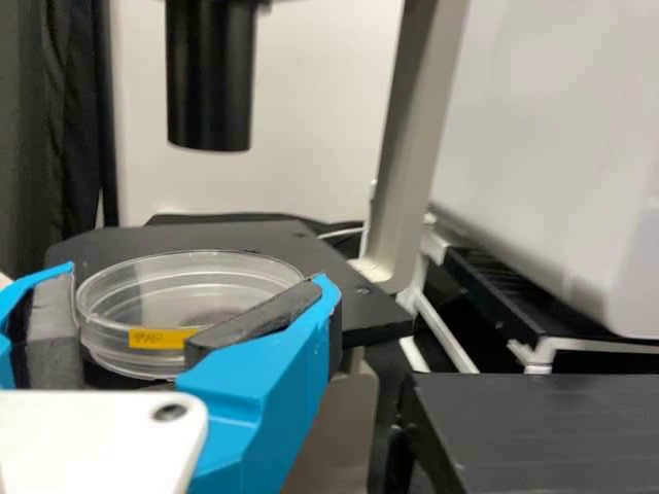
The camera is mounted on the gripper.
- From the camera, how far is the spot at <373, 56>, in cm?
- about 84.0 cm
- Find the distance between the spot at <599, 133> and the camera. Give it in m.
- about 0.279 m
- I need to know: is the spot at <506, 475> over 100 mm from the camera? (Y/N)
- Y
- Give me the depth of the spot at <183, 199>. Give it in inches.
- about 34.7 in
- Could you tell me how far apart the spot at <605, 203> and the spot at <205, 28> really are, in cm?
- about 24.2 cm
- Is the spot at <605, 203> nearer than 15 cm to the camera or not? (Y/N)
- N
